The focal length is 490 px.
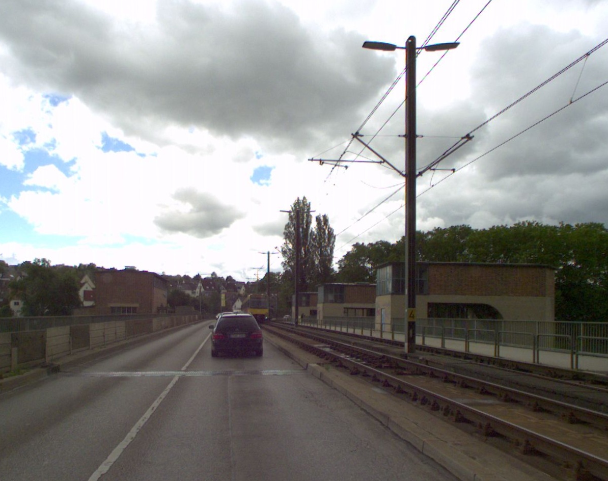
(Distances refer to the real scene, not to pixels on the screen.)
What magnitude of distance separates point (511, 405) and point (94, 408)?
630 centimetres

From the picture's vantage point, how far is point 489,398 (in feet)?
27.2

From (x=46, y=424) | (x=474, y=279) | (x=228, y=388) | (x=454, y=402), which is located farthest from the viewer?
(x=474, y=279)

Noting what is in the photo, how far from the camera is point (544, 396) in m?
8.51

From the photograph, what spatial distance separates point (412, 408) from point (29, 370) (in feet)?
27.0

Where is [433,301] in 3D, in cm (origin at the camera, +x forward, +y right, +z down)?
(3907, 941, 473)

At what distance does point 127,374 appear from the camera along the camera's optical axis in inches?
433

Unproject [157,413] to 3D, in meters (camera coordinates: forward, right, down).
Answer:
(6.66, -2.15, 2.47)

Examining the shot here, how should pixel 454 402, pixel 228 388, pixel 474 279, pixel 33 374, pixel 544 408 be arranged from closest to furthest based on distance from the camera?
pixel 454 402 → pixel 544 408 → pixel 228 388 → pixel 33 374 → pixel 474 279

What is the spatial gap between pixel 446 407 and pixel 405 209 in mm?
9570

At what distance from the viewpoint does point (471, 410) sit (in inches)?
257

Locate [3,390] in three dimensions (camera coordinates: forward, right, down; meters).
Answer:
(8.24, -5.65, 2.74)

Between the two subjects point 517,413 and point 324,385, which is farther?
point 324,385

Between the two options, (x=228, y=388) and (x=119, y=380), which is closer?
(x=228, y=388)

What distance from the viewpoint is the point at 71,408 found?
272 inches

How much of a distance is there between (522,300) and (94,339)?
33900 mm

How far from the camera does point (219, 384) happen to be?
979 cm

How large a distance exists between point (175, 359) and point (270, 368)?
12.5ft

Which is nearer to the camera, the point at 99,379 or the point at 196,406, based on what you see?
the point at 196,406

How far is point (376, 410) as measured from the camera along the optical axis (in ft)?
22.5

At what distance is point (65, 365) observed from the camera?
1230 cm

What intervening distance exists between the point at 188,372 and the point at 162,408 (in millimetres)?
4666

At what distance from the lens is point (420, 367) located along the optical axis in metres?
12.0
